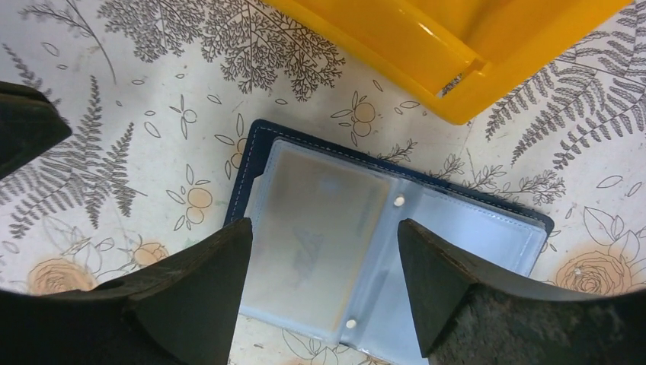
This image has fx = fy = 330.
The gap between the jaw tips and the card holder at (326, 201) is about 2.3 cm.
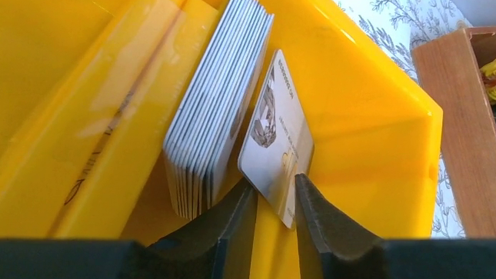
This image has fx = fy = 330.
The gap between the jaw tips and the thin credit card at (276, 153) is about 1.4 cm.
